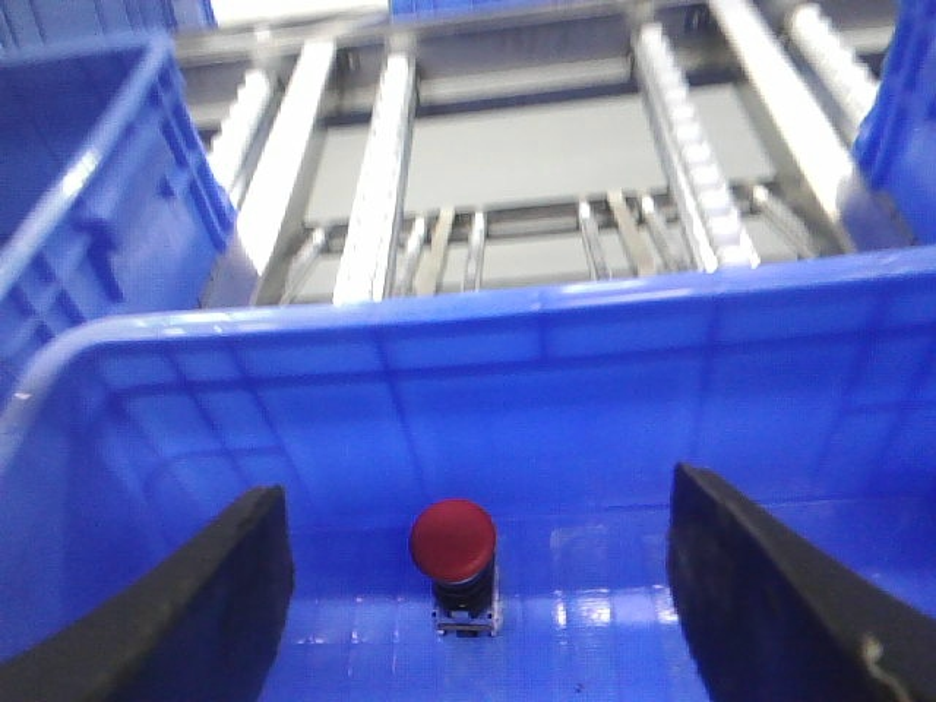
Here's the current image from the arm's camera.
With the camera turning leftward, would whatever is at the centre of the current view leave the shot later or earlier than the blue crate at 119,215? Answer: earlier
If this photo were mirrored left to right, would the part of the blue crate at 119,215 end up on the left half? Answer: no
